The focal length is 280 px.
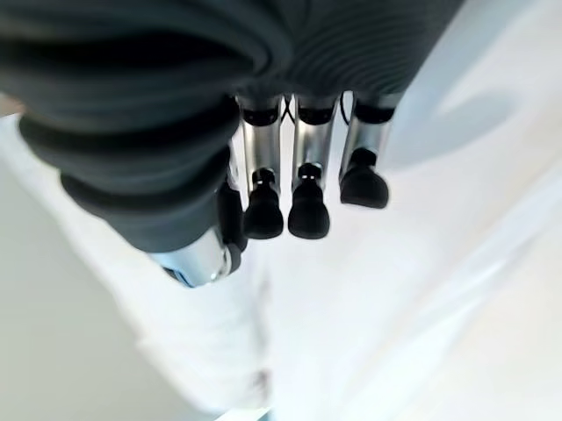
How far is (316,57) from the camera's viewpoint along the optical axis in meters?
0.07

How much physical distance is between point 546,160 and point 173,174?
20.3 centimetres

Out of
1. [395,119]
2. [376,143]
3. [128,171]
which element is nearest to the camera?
[128,171]

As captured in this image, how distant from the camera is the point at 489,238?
0.19m

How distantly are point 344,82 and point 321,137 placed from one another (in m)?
0.04

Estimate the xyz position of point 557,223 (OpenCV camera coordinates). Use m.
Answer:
(0.179, 0.000, 0.170)

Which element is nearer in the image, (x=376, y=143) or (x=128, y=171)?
(x=128, y=171)

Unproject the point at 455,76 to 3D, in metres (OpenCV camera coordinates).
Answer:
(0.103, -0.081, 0.152)

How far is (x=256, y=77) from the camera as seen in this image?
64 millimetres

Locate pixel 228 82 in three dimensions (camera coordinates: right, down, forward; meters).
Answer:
(-0.008, -0.029, 0.058)

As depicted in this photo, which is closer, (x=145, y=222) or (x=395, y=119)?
(x=145, y=222)

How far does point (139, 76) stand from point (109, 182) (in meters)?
0.03

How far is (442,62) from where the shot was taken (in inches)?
5.96

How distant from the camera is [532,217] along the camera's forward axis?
0.17m

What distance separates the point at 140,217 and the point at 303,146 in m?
0.08

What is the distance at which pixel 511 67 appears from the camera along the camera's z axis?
0.14 metres

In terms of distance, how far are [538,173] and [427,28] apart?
15.5 cm

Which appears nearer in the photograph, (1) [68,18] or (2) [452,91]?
(1) [68,18]

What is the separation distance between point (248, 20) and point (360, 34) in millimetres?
28

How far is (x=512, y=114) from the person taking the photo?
15.1 cm

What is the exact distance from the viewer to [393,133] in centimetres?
18.0

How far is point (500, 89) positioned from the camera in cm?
14.7

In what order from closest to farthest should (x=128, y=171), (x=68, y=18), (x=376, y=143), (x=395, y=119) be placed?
(x=68, y=18) → (x=128, y=171) → (x=376, y=143) → (x=395, y=119)
